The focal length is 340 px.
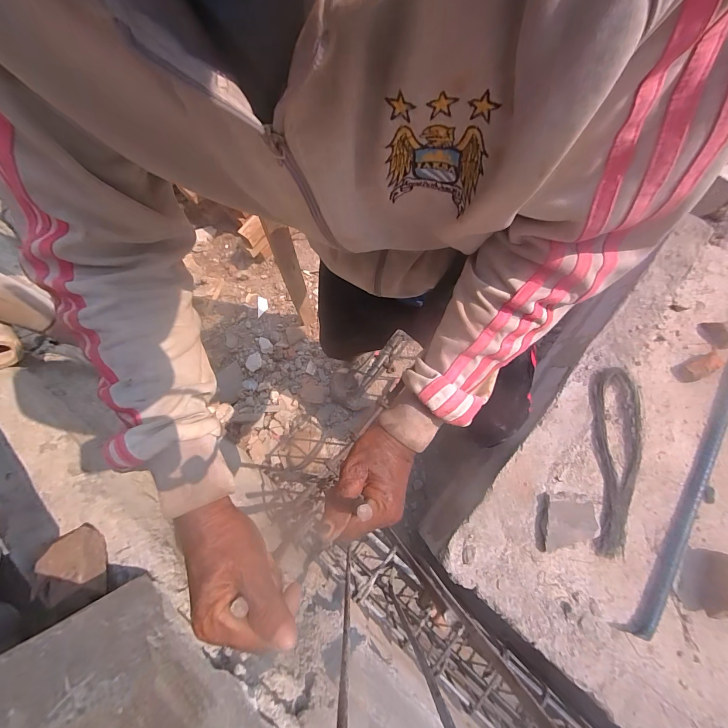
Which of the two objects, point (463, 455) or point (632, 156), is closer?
point (632, 156)

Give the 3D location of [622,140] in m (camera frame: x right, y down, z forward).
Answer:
(0.141, -0.123, 0.187)

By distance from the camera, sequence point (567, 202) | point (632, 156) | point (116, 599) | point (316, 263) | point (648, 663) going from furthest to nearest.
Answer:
point (316, 263)
point (648, 663)
point (116, 599)
point (567, 202)
point (632, 156)

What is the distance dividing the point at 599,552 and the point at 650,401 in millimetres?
390

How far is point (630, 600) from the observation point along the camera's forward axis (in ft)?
2.483

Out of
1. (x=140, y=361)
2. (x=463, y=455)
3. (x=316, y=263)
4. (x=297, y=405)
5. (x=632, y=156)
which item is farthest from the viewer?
(x=316, y=263)

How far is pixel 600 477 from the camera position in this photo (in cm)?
80.7

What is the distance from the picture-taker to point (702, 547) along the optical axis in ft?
2.543

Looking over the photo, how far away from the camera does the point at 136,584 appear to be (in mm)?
374

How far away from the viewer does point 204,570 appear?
0.831ft

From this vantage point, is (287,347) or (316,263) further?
(316,263)

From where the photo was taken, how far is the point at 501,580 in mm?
763

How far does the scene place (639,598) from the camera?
2.485 ft

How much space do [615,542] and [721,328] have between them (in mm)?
608

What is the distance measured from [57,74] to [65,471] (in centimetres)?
46.4

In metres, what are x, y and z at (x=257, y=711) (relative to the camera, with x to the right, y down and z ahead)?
(-0.111, 0.360, 0.353)

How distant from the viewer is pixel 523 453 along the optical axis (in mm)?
821

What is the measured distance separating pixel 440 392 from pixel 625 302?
2.969ft

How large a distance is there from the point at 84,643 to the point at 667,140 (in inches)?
20.96

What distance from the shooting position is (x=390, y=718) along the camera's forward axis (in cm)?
50.3

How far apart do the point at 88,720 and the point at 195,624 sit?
0.329 ft

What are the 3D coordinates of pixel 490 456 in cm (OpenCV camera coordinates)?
(37.4, 27.4, 100.5)

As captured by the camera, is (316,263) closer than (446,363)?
No
